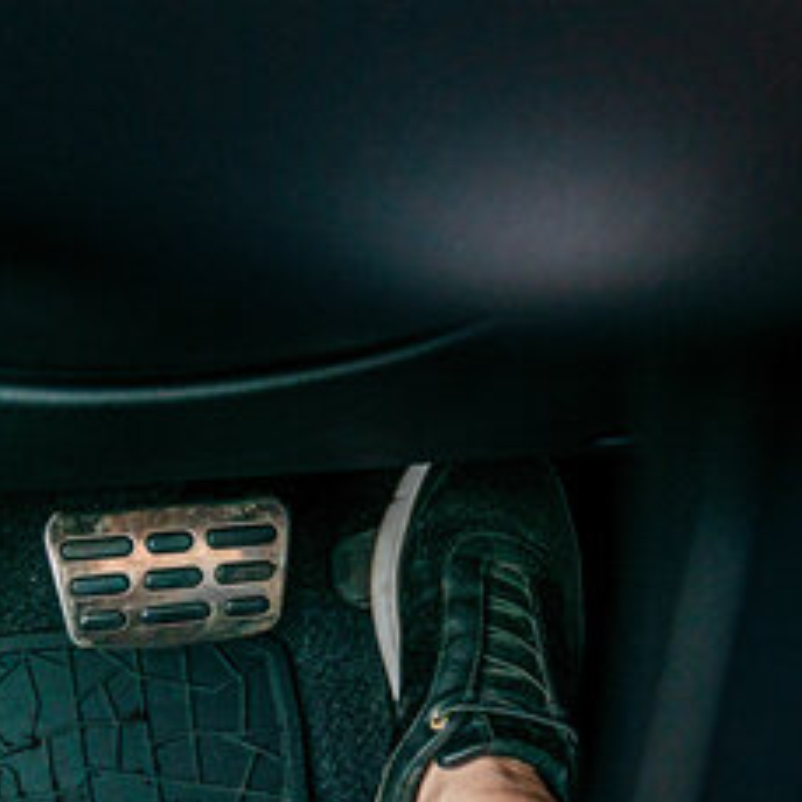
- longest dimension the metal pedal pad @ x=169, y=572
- 12.5 cm
